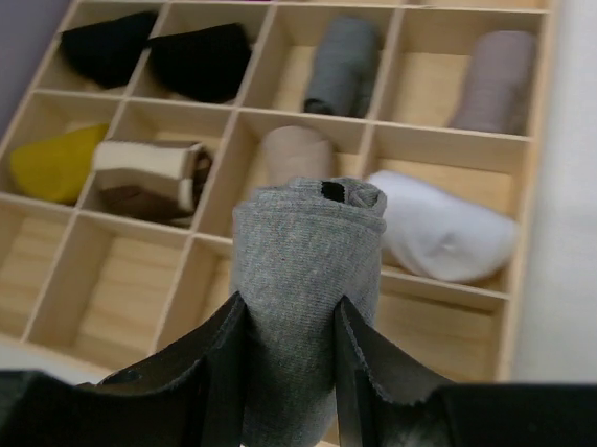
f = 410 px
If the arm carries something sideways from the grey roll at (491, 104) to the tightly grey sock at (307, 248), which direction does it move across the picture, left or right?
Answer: Left.
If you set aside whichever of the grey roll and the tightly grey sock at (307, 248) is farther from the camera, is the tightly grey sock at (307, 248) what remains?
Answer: Yes.
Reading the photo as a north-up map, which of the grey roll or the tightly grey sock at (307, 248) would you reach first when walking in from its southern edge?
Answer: The tightly grey sock.
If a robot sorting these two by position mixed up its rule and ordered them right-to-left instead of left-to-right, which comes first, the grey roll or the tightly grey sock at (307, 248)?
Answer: The grey roll.
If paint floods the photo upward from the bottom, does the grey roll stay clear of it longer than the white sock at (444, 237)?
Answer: Yes.
